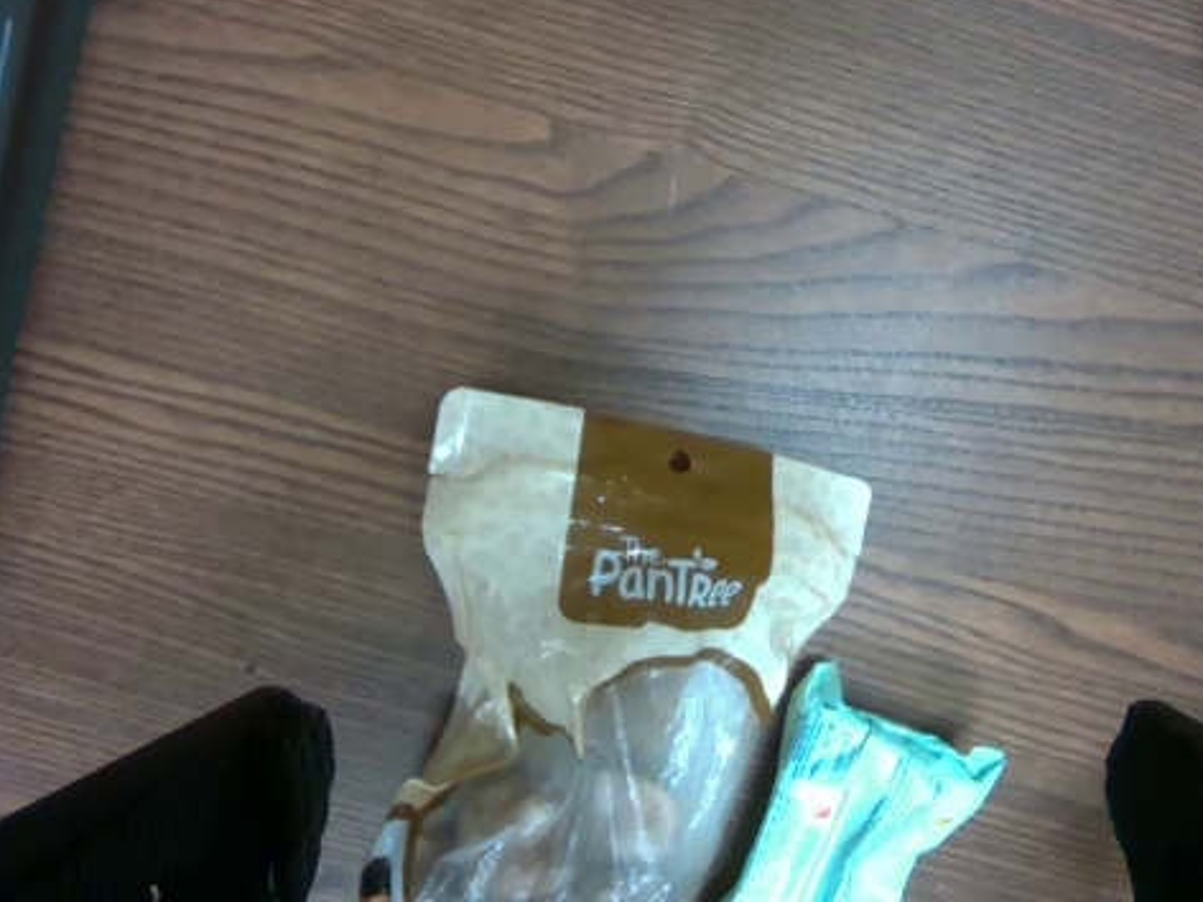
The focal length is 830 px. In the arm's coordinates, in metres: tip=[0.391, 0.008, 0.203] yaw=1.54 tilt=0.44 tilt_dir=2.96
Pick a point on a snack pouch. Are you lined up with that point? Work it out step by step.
Snack pouch: at (643, 546)
Where the gripper would land: (669, 546)
Offset right in the image ≈ -0.008 m
Offset up in the image ≈ 0.000 m
Image right, in the arm's axes = (cos(yaw), sin(yaw)) = (cos(1.54), sin(1.54)) = (0.031, 1.000)
Image up, in the arm's axes = (-sin(yaw), cos(yaw)) = (-1.000, 0.031)
Move = offset right · image right + offset up · image up = -0.008 · (0.031, 1.000) + 0.000 · (-1.000, 0.031) = (0.000, -0.008) m
Target = tip + move = (0.391, 0.008) + (0.000, -0.008) = (0.391, 0.000) m
Distance to move = √(0.000² + (-0.008)²) = 0.008 m
Lined up (within 0.02 m)? 0.008 < 0.02, so yes
